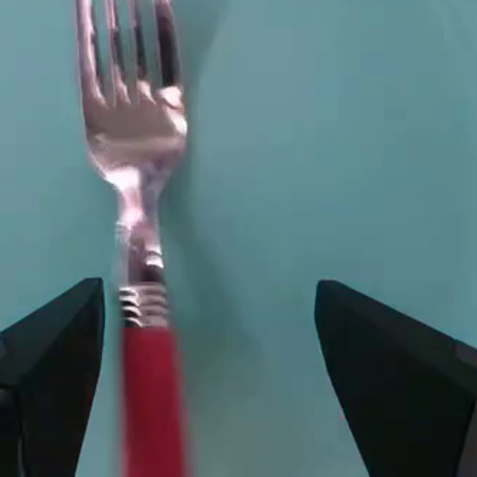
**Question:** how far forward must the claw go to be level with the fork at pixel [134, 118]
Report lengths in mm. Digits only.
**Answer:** 26

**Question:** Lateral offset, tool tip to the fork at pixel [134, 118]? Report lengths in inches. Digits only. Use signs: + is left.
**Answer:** 0.9

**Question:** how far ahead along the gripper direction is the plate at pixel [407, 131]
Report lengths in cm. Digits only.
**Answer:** 3.6

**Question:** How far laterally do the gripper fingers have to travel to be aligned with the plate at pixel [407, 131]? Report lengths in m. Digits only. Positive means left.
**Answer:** -0.054

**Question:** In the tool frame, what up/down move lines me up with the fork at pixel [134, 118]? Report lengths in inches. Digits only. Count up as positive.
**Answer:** 1.5

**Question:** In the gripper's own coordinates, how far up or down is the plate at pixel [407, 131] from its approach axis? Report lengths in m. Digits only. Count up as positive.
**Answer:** 0.035

